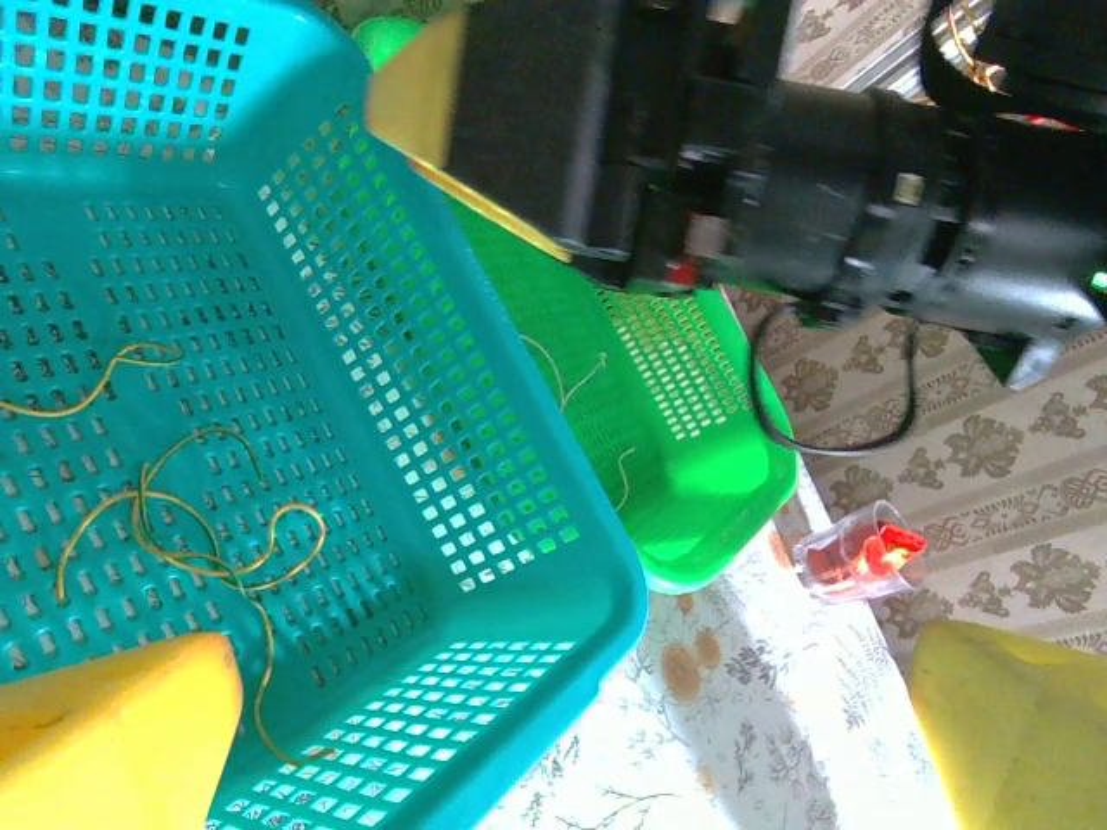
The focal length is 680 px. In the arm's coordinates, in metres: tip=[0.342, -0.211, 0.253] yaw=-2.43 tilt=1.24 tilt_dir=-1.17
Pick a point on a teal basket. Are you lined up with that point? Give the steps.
Teal basket: at (201, 199)
Going straight down, the gripper lands at: (126, 828)
Error right in the picture ≈ -0.071 m (measured in the arm's xy plane; from this camera angle, the point appears right of the landing spot)
Error up in the picture ≈ 0.287 m
Picture right, in the arm's axes = (cos(yaw), sin(yaw)) = (cos(-2.43), sin(-2.43)) = (-0.757, -0.653)
Picture up, in the arm's axes = (-sin(yaw), cos(yaw)) = (0.653, -0.757)
Move = error right × picture right + error up × picture up = -0.071 × (-0.757, -0.653) + 0.287 × (0.653, -0.757) = (0.241, -0.171) m
New position = tip + move = (0.342, -0.211) + (0.241, -0.171) = (0.583, -0.382) m
Length of the move = √(0.241² + (-0.171)²) = 0.296 m
Lined up (within 0.02 m)? 0.296 ≥ 0.02, so no
